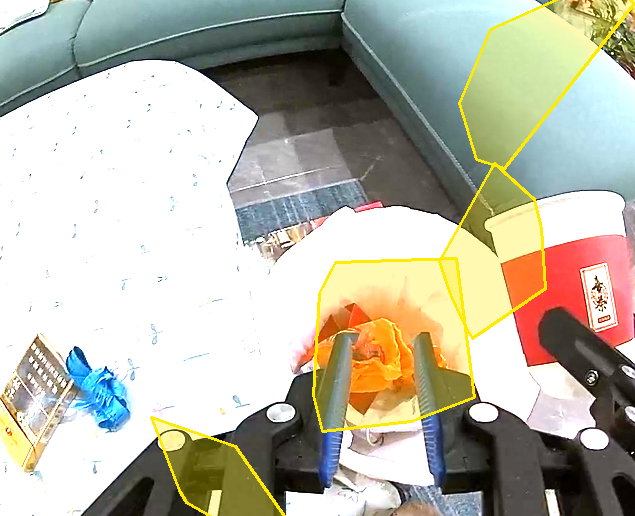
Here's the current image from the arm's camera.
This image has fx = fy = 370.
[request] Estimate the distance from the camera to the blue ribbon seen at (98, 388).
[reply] 19 centimeters
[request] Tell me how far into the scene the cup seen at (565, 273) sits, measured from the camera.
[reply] 12 centimeters
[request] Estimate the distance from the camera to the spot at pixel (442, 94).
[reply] 54 centimeters
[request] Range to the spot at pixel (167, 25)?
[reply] 66 centimeters
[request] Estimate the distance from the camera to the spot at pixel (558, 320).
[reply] 12 centimeters
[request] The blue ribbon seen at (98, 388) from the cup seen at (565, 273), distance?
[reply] 26 centimeters
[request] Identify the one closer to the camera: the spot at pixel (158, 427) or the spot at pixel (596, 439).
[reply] The spot at pixel (596, 439)
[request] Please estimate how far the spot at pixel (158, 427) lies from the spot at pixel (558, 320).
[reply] 23 centimeters
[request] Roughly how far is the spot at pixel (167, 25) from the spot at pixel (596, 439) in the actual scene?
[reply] 93 centimeters
